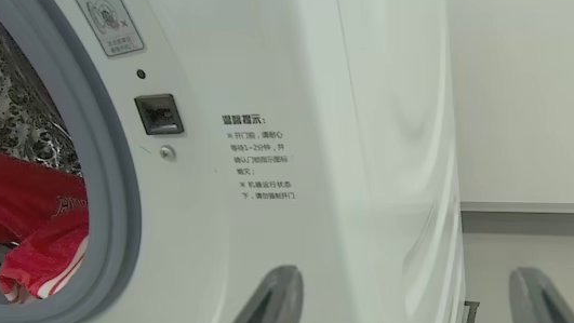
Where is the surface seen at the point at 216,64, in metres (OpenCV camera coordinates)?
(-0.031, -0.044, 0.265)

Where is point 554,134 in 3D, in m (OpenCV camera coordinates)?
(0.417, -0.051, 0.808)

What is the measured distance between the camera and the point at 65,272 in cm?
43.0

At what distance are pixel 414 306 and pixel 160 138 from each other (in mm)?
245

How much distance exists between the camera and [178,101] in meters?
0.303

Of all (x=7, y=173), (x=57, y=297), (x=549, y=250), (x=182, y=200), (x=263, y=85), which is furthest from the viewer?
(x=549, y=250)

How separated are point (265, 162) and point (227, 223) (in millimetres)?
45

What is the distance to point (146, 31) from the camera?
0.960 feet

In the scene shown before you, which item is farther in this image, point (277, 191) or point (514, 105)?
point (514, 105)

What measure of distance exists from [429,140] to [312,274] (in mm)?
284

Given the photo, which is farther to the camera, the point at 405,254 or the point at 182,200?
the point at 405,254

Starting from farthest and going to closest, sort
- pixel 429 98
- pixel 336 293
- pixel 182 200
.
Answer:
pixel 429 98 > pixel 182 200 > pixel 336 293

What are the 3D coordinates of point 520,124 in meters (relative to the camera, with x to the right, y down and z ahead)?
(0.366, -0.066, 0.823)

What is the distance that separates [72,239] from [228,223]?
20.6 cm

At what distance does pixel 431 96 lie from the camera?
0.553 m

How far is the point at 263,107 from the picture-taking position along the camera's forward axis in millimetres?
266

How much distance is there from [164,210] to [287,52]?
0.138 metres

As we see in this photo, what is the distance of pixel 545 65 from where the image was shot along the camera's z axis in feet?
2.544

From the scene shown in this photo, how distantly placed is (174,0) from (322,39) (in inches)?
2.60

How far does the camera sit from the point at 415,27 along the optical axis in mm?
475

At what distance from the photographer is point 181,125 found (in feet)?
1.010

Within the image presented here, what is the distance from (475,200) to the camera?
90.1cm

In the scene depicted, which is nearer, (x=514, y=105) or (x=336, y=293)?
(x=336, y=293)
